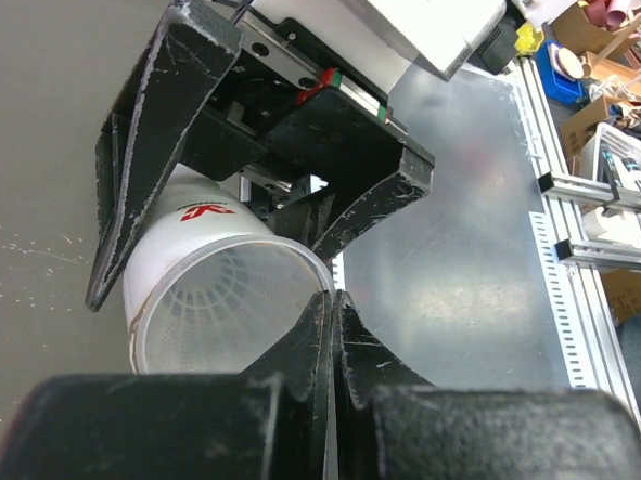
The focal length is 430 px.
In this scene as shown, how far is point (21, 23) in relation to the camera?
0.498 metres

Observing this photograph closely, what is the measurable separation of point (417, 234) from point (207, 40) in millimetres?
499

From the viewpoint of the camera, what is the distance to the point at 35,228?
0.418 metres

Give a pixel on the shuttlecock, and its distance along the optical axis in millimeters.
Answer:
(221, 319), 167 millimeters

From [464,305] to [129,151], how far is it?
0.515 m

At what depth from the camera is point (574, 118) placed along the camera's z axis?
2171 millimetres

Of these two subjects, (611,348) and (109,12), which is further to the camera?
(611,348)

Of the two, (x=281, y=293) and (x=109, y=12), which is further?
(x=109, y=12)

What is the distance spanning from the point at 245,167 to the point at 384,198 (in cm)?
7.8

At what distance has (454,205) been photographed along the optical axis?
0.637 metres

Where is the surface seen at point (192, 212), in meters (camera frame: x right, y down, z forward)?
(-0.048, -0.010, 0.159)

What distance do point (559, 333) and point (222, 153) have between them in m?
0.607

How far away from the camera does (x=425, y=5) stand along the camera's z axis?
102 mm

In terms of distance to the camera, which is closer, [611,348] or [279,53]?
[279,53]

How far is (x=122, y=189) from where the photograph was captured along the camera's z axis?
0.495ft

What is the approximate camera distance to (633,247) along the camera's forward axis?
725mm

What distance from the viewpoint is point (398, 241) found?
0.572 metres

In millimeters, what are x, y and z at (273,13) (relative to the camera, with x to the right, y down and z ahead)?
(-15, -75, 141)
